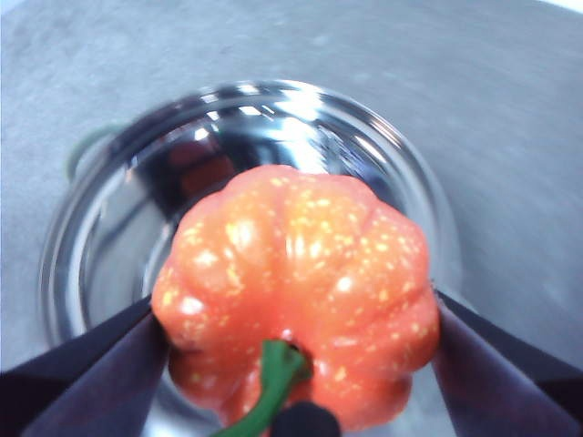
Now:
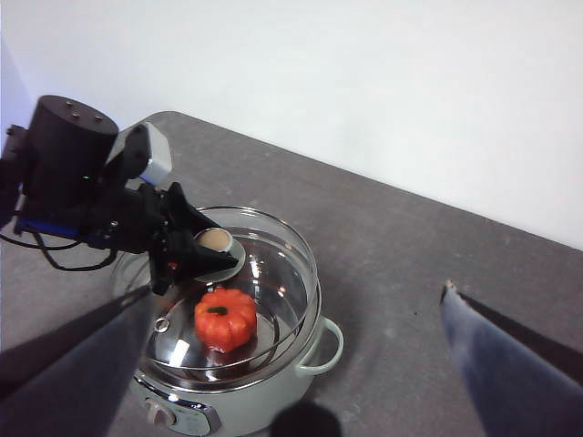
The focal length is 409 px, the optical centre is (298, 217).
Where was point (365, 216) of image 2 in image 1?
[520, 64]
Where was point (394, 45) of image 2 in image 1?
out of view
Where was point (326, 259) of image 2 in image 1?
[443, 143]
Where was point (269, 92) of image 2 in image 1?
out of view
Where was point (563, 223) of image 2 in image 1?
out of view
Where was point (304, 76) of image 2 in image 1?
out of view
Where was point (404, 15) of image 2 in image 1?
out of view
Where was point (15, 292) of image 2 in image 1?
out of view
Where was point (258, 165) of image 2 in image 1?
out of view
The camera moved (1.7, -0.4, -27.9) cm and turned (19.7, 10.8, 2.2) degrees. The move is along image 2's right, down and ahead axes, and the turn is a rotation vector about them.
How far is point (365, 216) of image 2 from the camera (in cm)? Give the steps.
Same point in image 1: (520, 64)
Lens distortion: small
Corrected for the turn = (520, 64) rotated by (-19.7, -10.8, -2.2) degrees = (415, 211)
Parallax in x = 415 - 365 = 50 px
Pixels from centre = 415 - 298 = 117 px
Depth = (focal length × move right - pixels from centre × move ahead) / parallax = (409 × 1.7 - 117 × (-27.9)) / 50 = (695.3 - (-3264.3)) / 50 = 3959.6 / 50 = 79.2 cm
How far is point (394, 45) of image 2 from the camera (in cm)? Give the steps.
Same point in image 1: out of view, so can't triangulate
Estimated depth ≈ 71.8 cm
